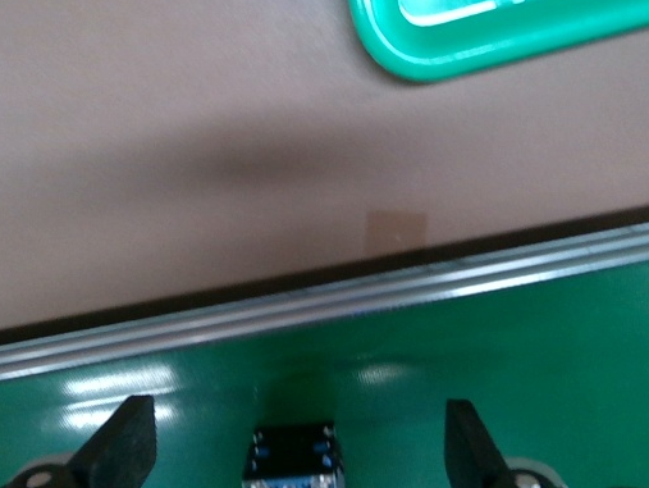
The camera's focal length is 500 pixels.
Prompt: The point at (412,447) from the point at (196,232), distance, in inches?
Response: 5.4 inches

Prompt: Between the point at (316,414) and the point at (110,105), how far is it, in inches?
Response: 6.4 inches

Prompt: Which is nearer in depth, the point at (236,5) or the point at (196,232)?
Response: The point at (236,5)

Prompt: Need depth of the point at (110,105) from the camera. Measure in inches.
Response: 8.8 inches

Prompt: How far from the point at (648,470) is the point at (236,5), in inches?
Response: 10.1 inches

